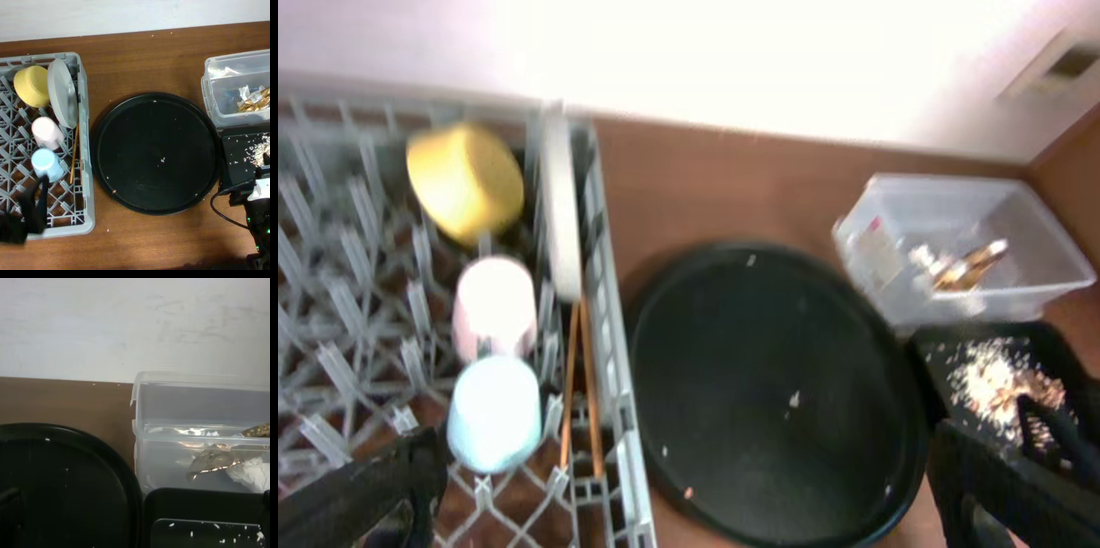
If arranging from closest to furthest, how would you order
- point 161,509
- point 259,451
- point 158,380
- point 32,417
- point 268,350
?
point 259,451 → point 161,509 → point 158,380 → point 32,417 → point 268,350

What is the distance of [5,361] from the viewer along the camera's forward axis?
2.072 ft

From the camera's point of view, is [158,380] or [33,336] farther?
[33,336]

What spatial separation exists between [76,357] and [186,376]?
315 millimetres

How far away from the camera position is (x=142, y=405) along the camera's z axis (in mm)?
409

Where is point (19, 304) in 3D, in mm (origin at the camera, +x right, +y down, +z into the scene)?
(-263, -248, 559)

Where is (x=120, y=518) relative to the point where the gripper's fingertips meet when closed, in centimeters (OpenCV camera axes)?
(-1.9, 8.6, 18.3)

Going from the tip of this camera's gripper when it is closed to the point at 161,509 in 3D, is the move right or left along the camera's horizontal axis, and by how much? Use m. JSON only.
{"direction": "right", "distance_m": 0.028}

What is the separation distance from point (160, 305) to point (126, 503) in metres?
0.431

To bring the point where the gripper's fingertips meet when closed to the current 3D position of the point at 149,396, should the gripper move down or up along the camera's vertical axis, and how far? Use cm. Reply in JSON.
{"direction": "up", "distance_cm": 6.2}

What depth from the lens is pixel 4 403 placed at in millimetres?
527

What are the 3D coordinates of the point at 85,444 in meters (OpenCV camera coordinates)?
(-0.076, 0.048, 0.379)

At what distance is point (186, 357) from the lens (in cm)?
59.2

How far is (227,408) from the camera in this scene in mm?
434

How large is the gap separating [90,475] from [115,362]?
13.61 inches

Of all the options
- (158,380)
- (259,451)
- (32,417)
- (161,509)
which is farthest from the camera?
(32,417)

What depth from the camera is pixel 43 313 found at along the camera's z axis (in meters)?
0.565

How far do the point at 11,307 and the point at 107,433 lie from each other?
38.8 centimetres

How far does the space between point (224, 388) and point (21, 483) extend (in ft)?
1.126

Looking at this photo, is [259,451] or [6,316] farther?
[6,316]

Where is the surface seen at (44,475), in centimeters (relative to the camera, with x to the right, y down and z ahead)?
(-12.4, 8.5, 33.6)

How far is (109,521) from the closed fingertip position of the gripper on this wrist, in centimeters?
20.3

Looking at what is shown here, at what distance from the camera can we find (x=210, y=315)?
0.539 meters

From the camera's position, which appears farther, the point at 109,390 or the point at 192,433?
the point at 109,390

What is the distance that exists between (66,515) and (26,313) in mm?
483

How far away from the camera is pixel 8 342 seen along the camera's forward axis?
0.605 m

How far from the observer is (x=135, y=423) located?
0.850ft
